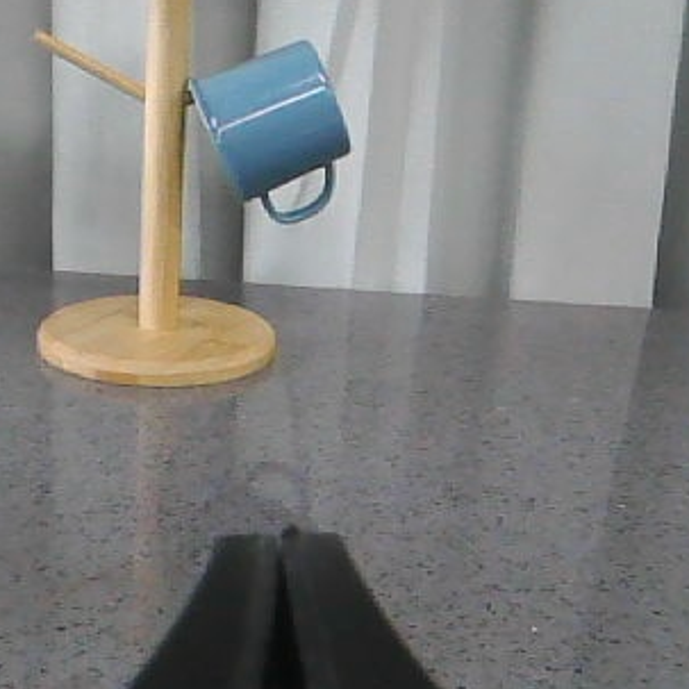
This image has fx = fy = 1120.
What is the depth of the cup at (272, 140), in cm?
58.6
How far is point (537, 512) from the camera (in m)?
0.461
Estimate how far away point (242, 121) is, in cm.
56.4
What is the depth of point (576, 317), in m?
0.734
